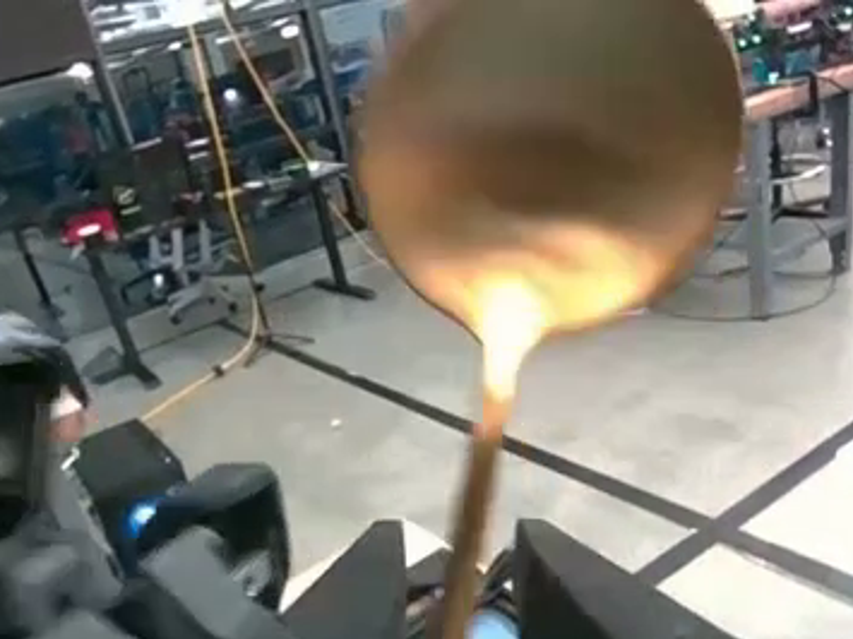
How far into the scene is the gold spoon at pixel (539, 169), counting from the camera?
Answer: Around 0.151 metres
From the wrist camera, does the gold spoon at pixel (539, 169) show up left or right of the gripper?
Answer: Right
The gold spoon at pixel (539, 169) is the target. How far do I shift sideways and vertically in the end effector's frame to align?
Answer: 0.016 metres to the right, 0.049 metres up
